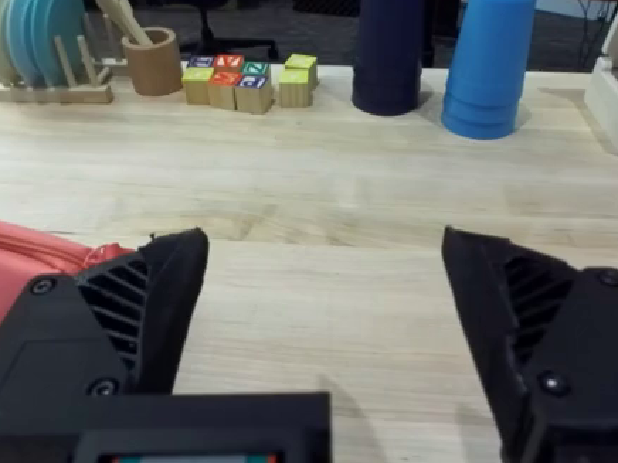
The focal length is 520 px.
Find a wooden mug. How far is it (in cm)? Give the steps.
Location: (153, 60)
Endpoints: (146, 27), (160, 95)
Span in pixels = sqrt((160 - 146)**2 + (95 - 27)**2) = 69 px
Actual span ~ 7.9 cm
Depth = focal length * actual span / span in pixels = 520 * 7.9 / 69 = 59.5 cm
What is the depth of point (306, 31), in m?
2.878
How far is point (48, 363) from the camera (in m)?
0.112
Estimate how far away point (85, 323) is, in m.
0.124
